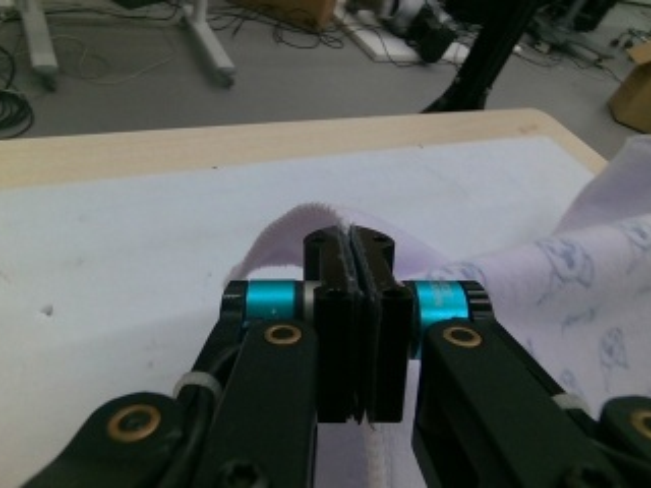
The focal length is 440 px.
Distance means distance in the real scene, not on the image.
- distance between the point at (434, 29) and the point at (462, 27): 214 mm
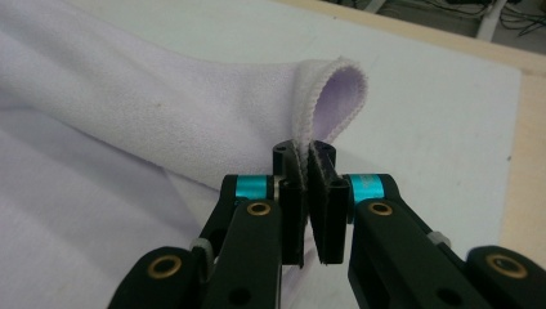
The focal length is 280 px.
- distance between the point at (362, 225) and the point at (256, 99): 114 mm
